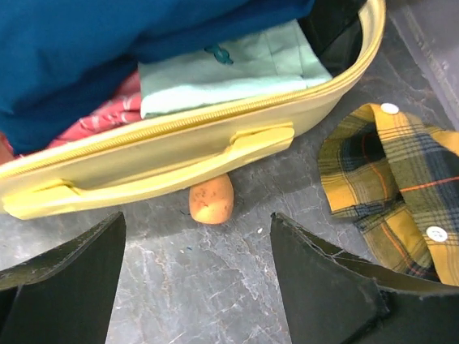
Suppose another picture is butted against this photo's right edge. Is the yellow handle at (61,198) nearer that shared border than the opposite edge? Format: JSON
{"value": "no"}
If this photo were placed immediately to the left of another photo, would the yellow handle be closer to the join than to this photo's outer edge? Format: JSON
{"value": "no"}
